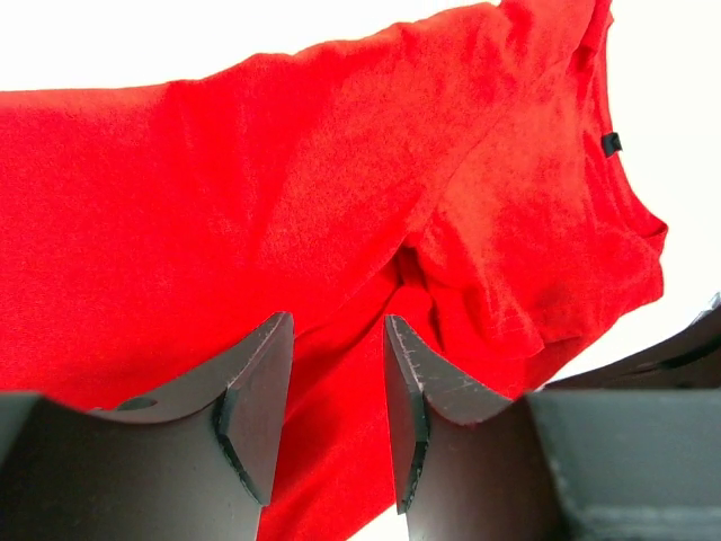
Q: Distance of point column 32, row 264 from the lens?
A. 13.8 cm
B. 29.0 cm
A: A. 13.8 cm
Q: Distance of point column 416, row 96 from the lens?
A. 20.6 cm
B. 44.8 cm
A: A. 20.6 cm
Q: Distance of point column 637, row 29 from the lens?
A. 34.2 cm
B. 57.0 cm
A: A. 34.2 cm
